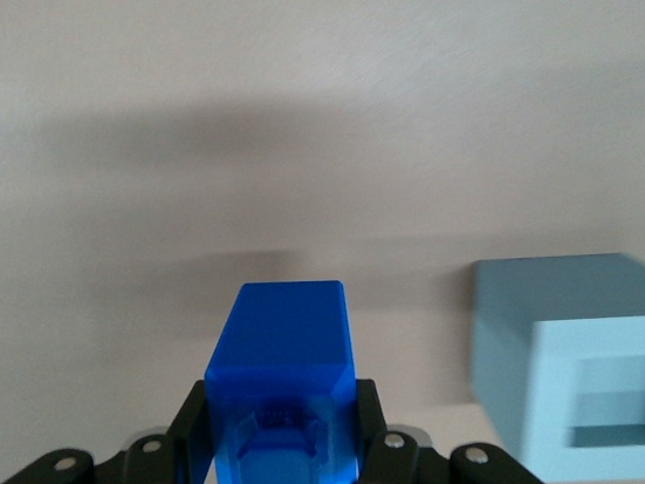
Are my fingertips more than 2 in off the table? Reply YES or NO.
YES

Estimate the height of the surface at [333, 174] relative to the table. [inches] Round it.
0 in

